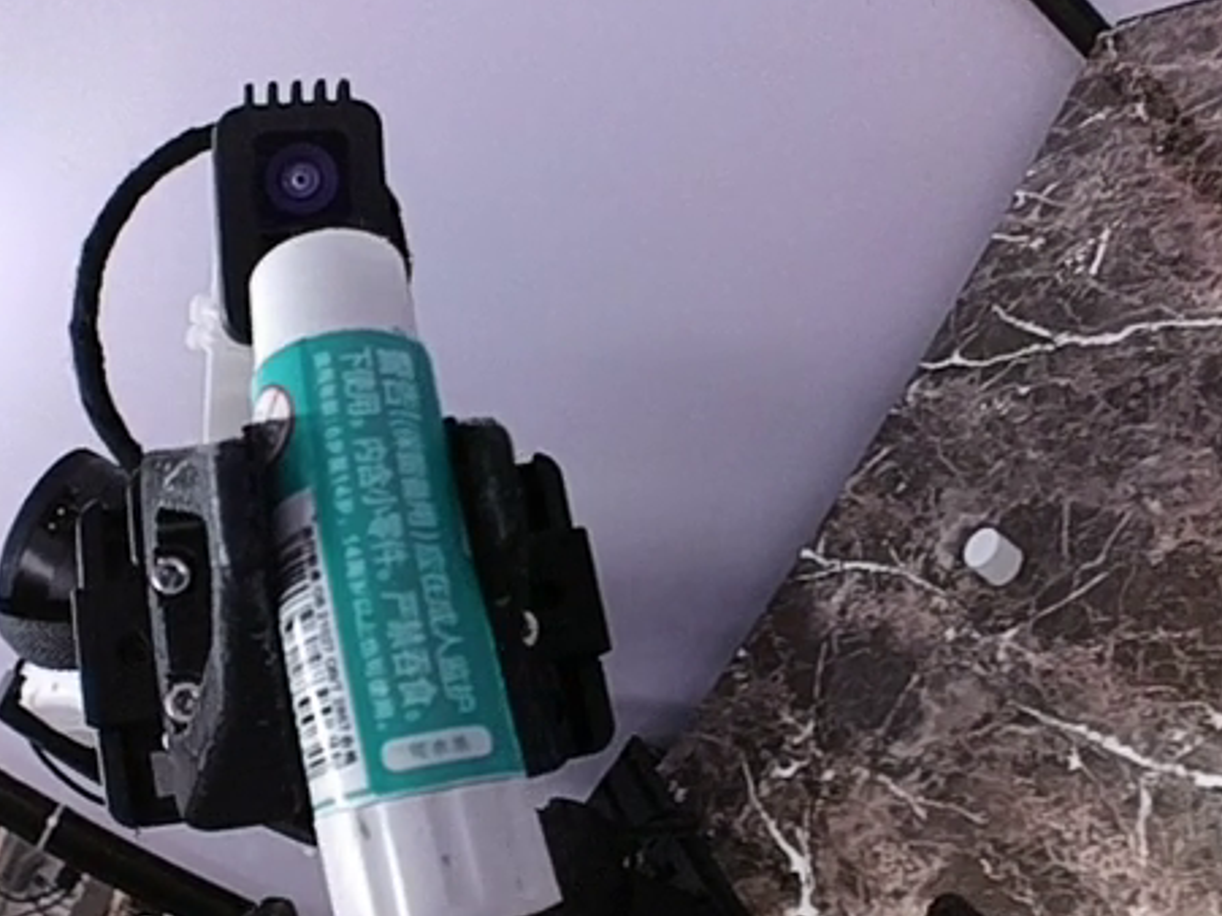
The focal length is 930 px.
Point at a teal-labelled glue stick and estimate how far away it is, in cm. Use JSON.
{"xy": [424, 808], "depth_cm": 8.3}
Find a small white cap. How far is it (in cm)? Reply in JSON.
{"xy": [990, 556], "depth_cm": 45.1}
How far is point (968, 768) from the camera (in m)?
0.41
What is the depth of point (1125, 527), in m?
0.40
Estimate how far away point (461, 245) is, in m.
0.60
